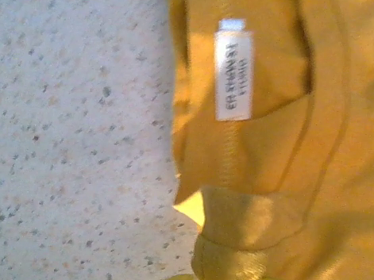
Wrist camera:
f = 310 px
Please tell me the depth of the white label located at (233, 72) as seen from the camera. Give it in centimeters. Use a full sentence.
In camera coordinates, the white label located at (233, 72) has a depth of 14.0cm.
Can I get the width of the white label located at (233, 72)? Give it in centimeters. Use a full sentence.
The real width of the white label located at (233, 72) is roughly 1.7cm.
how long the white label located at (233, 72) is? Give it in centimeters. Use a full sentence.
In the real world, the longest dimension of the white label located at (233, 72) is about 4.7cm.
